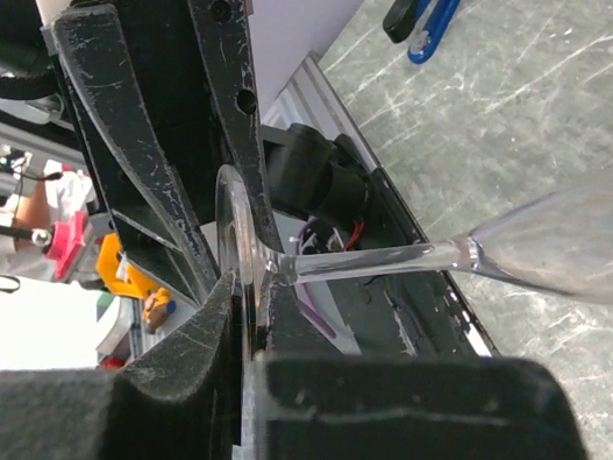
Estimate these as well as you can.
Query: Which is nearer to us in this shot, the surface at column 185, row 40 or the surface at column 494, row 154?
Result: the surface at column 185, row 40
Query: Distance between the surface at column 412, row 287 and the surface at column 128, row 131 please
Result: approximately 37.5 cm
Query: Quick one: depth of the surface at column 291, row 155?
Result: approximately 48.1 cm
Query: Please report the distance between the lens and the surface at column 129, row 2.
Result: approximately 16.3 cm
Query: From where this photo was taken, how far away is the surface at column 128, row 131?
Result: approximately 16.5 cm
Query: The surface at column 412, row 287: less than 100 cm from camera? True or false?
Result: true
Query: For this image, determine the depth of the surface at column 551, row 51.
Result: approximately 44.8 cm
